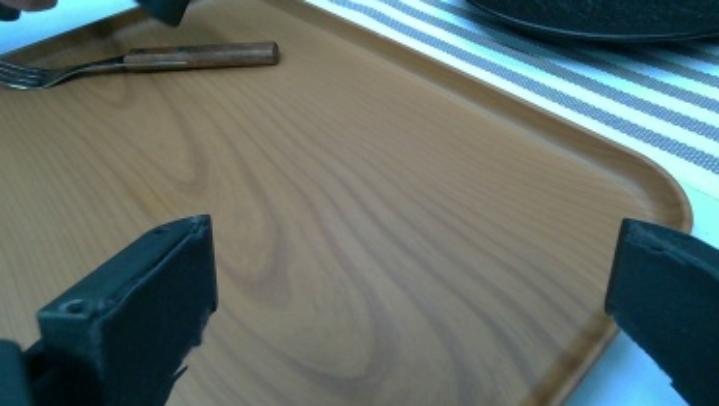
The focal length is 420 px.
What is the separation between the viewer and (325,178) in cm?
19.8

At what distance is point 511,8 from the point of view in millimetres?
272

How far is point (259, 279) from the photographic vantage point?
0.17 metres

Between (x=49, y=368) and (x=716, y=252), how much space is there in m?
0.10

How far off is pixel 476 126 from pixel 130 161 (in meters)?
0.18

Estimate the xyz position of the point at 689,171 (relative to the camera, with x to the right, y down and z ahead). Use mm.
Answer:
(149, -14, 185)

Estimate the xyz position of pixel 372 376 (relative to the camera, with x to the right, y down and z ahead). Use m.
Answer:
(0.004, 0.056, 0.136)

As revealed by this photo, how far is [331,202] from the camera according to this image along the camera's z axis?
0.615 feet

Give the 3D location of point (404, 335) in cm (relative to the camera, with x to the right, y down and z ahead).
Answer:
(1.6, 4.5, 14.4)

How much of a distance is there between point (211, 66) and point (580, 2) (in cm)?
25.3

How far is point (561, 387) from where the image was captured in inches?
4.72

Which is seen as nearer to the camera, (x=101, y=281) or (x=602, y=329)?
(x=101, y=281)

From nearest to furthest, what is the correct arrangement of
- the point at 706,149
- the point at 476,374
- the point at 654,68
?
the point at 476,374 < the point at 706,149 < the point at 654,68

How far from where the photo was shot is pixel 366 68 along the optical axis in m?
0.26

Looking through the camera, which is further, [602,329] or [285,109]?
[285,109]

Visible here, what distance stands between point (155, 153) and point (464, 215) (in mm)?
162

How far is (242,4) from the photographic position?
338 millimetres

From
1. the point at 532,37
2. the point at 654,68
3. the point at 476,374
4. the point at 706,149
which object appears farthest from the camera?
the point at 532,37

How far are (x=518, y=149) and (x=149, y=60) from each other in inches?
9.34

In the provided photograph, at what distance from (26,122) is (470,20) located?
0.29m

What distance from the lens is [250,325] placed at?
0.499 feet

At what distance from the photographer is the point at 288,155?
0.692 feet

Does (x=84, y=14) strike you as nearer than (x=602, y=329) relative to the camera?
No
